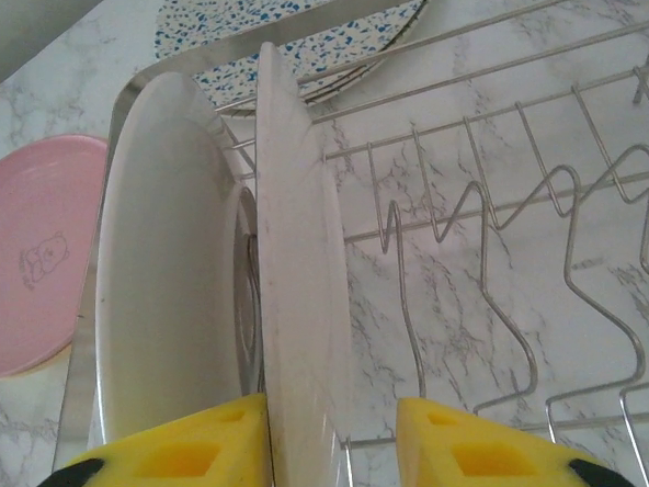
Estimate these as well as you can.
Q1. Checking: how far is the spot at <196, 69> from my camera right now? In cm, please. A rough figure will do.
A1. Approximately 23 centimetres.

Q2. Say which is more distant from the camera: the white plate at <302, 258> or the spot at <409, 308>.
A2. The spot at <409, 308>.

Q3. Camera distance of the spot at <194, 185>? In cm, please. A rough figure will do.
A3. Approximately 13 centimetres.

